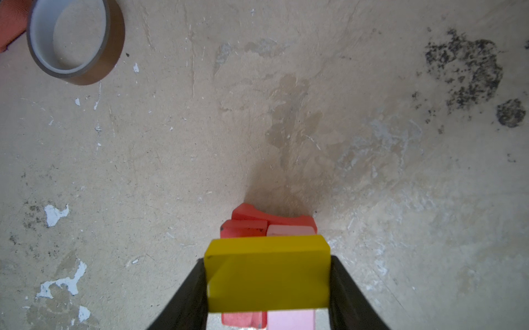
Judging by the photo, is the yellow block at column 263, row 273 more to the left or more to the right than the tape?
Options: right | left
right
Is the yellow block at column 263, row 273 a place that the tape reaches by moving closer to the camera or farther from the camera?
Options: closer | farther
closer
Say whether the tape appears up or down from the yellow block at column 263, row 273 in the image.
Options: up | down
up
